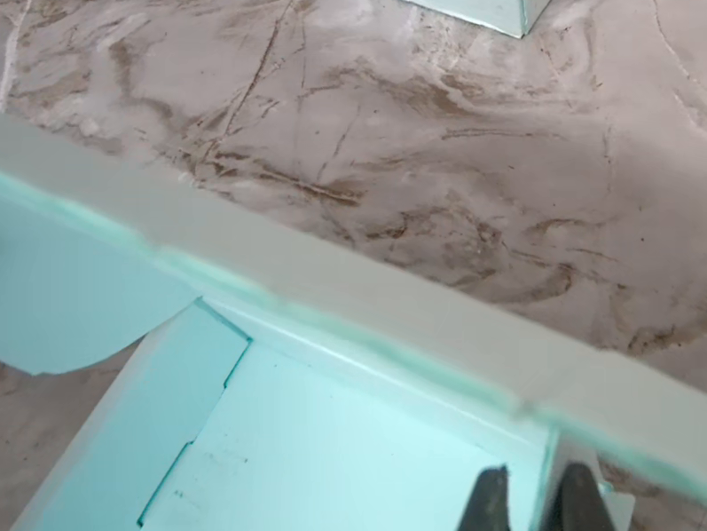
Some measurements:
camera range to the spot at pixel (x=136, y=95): 0.343 m
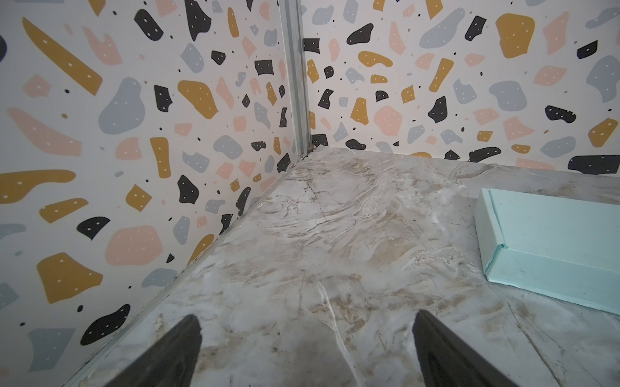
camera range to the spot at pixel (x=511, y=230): 0.217 m
